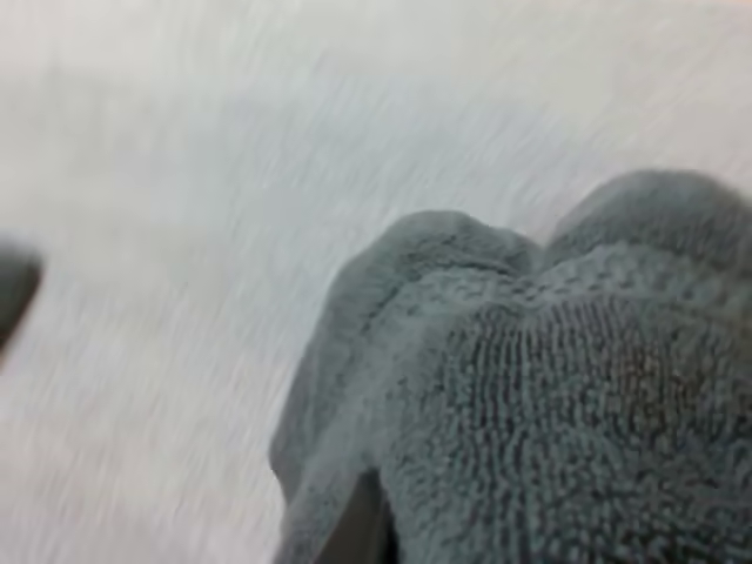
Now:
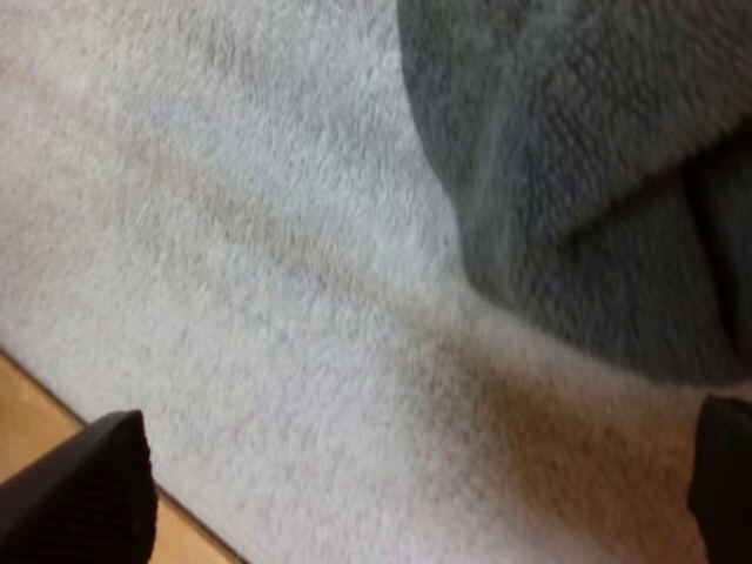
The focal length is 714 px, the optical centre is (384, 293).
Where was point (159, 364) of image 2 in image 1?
out of view
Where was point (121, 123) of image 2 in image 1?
out of view
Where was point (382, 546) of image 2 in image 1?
out of view
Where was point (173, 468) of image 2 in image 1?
out of view
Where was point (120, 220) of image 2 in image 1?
out of view
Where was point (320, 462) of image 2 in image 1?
out of view
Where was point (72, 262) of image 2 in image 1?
out of view
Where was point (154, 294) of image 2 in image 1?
out of view
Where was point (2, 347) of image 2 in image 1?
out of view
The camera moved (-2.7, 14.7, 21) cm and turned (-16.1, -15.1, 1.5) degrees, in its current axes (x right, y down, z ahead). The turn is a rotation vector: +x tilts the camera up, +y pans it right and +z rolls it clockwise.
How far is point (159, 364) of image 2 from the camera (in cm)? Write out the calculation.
Match in image 1: out of view, so can't triangulate
Depth by eye ≈ 25.5 cm
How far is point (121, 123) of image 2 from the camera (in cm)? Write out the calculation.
Match in image 1: out of view, so can't triangulate
Depth by eye ≈ 27.0 cm
